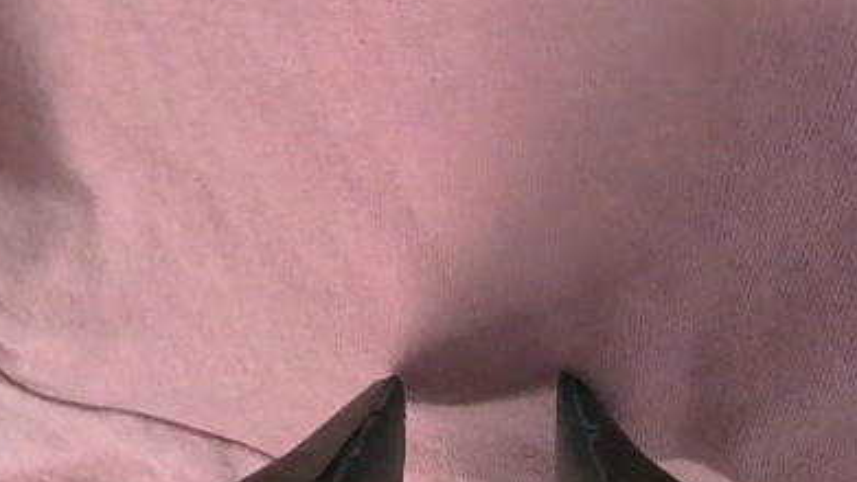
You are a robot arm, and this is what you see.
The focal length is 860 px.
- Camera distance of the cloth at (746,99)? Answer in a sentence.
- The camera is separated from the cloth by 10.3 centimeters.
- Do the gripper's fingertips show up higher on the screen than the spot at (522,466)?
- Yes.
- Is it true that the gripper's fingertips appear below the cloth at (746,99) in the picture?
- Yes.
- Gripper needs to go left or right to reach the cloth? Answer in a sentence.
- To bring the tool in line with the cloth, nudge it right.
